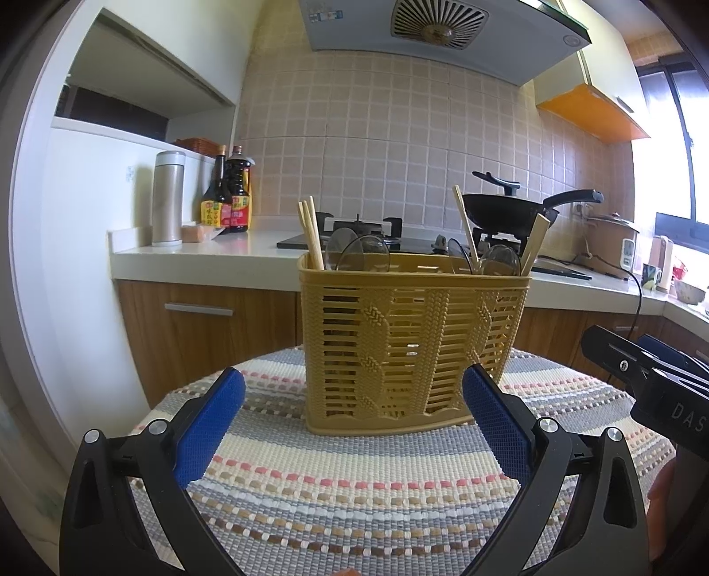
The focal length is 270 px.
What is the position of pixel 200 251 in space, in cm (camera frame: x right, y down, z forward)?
(-25.7, -7.1, 40.0)

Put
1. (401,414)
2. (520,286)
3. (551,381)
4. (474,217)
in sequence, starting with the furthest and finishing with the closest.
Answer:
(474,217) → (551,381) → (401,414) → (520,286)

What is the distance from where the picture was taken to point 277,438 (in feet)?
0.672

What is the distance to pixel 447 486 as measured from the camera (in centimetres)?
16.1

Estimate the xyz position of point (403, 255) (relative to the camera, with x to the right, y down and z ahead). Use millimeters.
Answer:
(44, -35, 244)

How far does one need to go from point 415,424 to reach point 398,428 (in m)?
0.016

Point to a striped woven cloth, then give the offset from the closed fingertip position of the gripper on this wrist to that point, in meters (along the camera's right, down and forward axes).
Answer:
[355, 483], offset (0.001, 0.106, 0.037)

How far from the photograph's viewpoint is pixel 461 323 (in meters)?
0.191

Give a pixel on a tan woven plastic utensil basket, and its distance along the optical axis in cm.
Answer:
[412, 341], 19.1 cm

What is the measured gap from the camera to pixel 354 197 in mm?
925

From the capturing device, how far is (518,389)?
0.270m

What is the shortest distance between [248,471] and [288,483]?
33 millimetres

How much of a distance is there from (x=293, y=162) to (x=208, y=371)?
760 millimetres

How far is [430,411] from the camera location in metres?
0.219

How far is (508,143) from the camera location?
2.784 ft

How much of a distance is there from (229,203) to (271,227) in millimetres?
238

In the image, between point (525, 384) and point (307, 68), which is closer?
point (525, 384)

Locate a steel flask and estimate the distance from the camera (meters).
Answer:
[169,204], 0.443 meters

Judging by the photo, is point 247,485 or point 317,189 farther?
point 317,189

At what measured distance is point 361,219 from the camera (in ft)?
3.100
